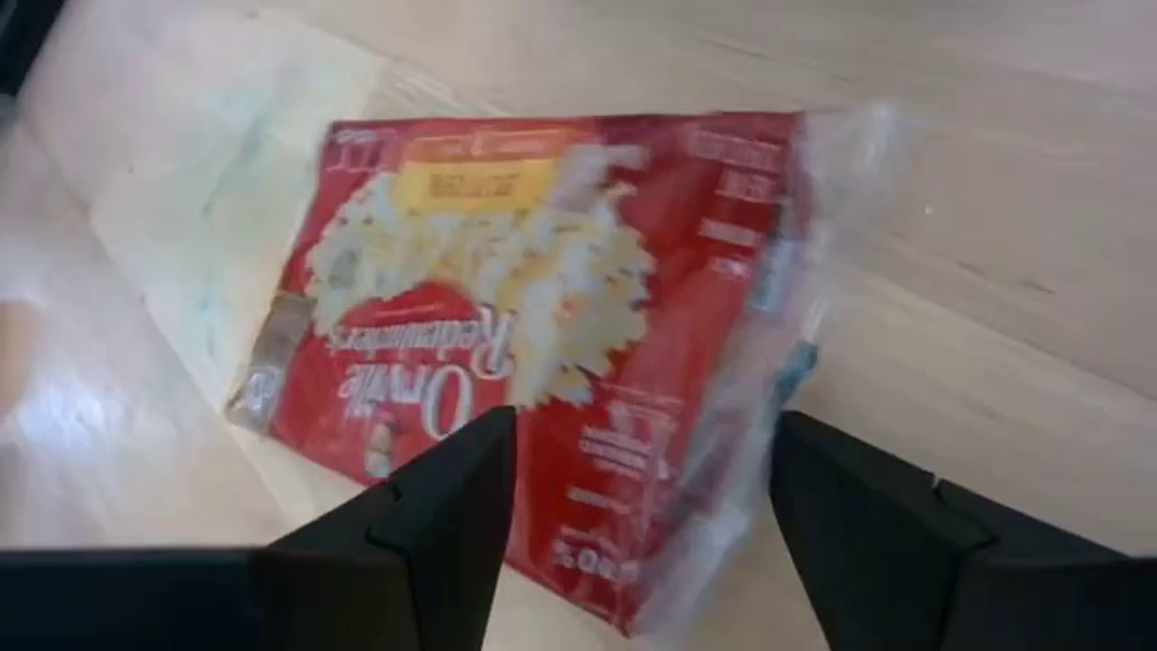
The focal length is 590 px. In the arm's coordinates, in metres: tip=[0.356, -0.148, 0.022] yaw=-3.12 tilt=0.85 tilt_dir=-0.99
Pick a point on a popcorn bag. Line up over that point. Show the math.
Popcorn bag: pixel (543, 344)
Going straight down, the gripper lands at: (638, 427)
Gap right in the picture: about -0.021 m
Gap up in the picture: about 0.019 m
Picture right, in the arm's axes = (cos(yaw), sin(yaw)) = (cos(-3.12), sin(-3.12)) = (-1.000, -0.022)
Picture up, in the arm's axes = (-sin(yaw), cos(yaw)) = (0.022, -1.000)
Move = gap right * picture right + gap up * picture up = -0.021 * (-1.000, -0.022) + 0.019 * (0.022, -1.000) = (0.021, -0.019) m
Target = tip + move = (0.356, -0.148) + (0.021, -0.019) = (0.377, -0.167) m
Length of the move = sqrt(0.021^2 + (-0.019)^2) = 0.028 m
Already lined up (within 0.02 m)? 0.028 >= 0.02, so no
